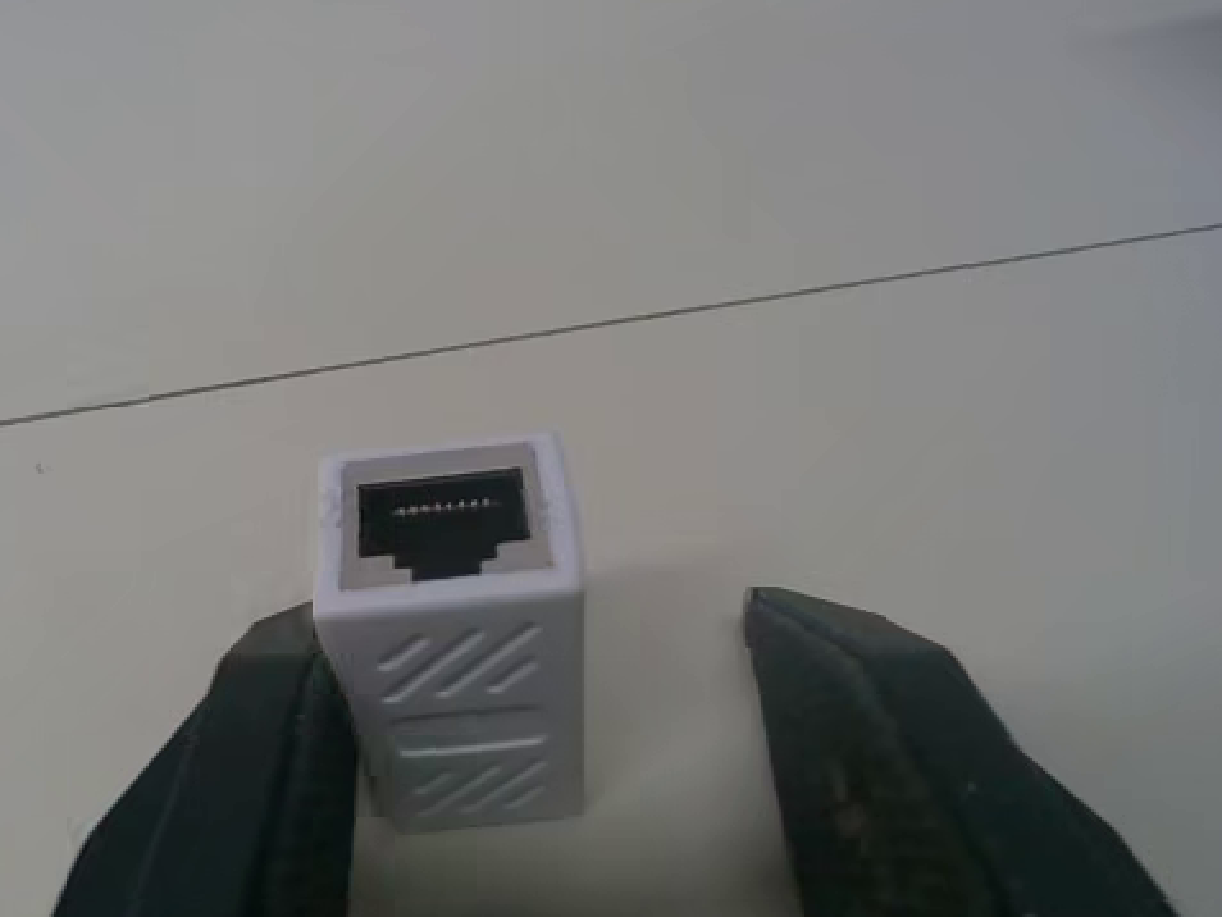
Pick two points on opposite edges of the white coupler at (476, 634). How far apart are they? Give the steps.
Real size ≈ 2.0 cm
Edge pixels: (322, 650), (582, 624)
Apparent size = sqrt((582 - 322)^2 + (650 - 624)^2) = 261 px
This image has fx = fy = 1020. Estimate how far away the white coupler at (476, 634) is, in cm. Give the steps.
Depth = focal length * real size / apparent size = 1020 * 2.0 / 261 = 7.8 cm
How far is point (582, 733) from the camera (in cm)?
8.8
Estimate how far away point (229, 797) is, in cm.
6.6
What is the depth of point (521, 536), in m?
0.08
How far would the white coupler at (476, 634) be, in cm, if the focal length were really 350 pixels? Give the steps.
Depth = focal length * real size / apparent size = 350 * 2.0 / 261 = 2.7 cm
